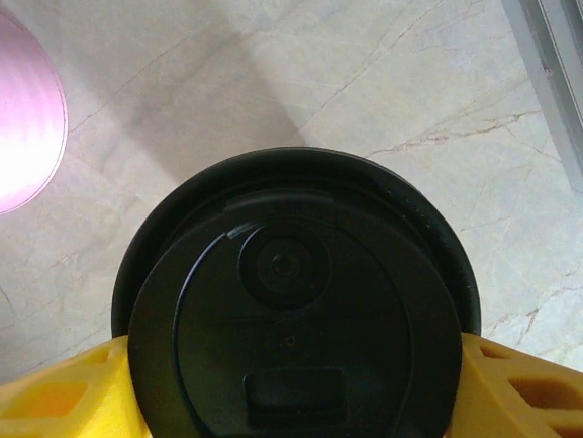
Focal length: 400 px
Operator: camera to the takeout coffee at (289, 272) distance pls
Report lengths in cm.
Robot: 8.3 cm
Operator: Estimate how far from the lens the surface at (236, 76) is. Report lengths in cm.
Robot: 19.0 cm
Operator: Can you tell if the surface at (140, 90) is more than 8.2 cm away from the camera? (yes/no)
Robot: yes
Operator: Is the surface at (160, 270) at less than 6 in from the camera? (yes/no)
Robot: yes
